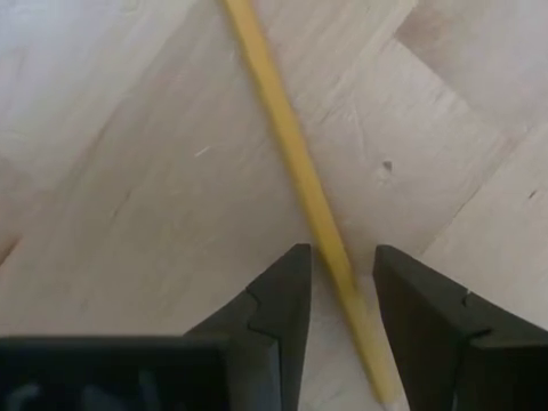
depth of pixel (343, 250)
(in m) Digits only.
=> 0.095
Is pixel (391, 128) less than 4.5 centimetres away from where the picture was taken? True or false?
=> false
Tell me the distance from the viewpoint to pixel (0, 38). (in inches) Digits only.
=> 3.6
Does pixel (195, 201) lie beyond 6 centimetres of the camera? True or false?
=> true
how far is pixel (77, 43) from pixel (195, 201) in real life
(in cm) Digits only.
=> 4.7
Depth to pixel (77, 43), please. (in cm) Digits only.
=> 9.2
